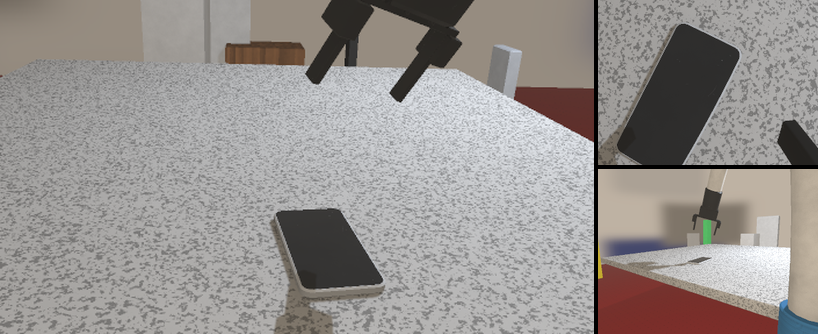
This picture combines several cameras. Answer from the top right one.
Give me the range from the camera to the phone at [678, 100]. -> About 25.9 cm.
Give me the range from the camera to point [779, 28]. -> About 26.5 cm.
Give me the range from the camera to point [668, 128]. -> About 25.9 cm.
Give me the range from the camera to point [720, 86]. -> About 25.8 cm.
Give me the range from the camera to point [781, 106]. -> About 26.5 cm.
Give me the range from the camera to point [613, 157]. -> About 26.8 cm.
